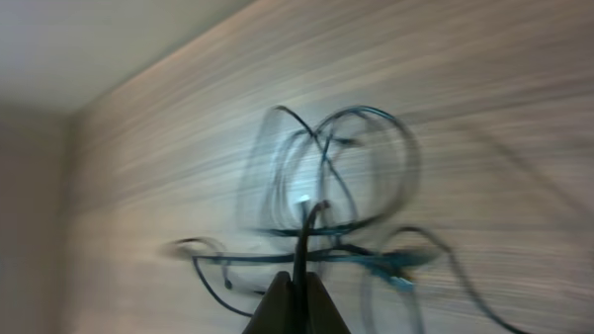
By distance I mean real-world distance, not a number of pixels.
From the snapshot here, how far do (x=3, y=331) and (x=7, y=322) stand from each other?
0.018m

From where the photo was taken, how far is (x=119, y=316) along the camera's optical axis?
62.8 centimetres

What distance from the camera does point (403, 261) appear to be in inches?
12.00

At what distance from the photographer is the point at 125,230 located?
643 mm

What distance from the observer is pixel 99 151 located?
754 millimetres

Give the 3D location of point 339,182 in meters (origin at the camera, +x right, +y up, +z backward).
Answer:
(0.047, -0.017, -0.356)

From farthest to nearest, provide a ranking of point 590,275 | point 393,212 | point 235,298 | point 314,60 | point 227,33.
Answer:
1. point 227,33
2. point 235,298
3. point 314,60
4. point 393,212
5. point 590,275

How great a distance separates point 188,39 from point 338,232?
440 millimetres

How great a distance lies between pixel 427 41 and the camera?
0.311m

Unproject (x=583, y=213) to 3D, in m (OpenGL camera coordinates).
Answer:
(0.209, -0.034, -0.230)

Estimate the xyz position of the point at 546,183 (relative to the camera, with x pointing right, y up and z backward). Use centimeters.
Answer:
(19.3, -1.3, -24.5)

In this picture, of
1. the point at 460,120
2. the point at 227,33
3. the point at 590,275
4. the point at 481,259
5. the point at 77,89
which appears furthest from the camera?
the point at 77,89

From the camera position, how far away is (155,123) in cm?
60.8

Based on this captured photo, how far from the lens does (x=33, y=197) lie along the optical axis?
0.808 m

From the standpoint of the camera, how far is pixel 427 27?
1.024 ft

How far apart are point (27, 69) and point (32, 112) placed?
241 mm

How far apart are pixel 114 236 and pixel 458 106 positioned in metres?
0.683

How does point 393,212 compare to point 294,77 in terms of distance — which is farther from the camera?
point 294,77

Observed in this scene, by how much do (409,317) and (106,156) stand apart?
0.712 metres

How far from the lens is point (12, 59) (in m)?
0.605

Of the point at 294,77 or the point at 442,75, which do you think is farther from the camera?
the point at 294,77

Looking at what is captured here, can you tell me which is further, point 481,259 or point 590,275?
point 481,259

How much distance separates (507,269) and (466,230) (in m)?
0.041
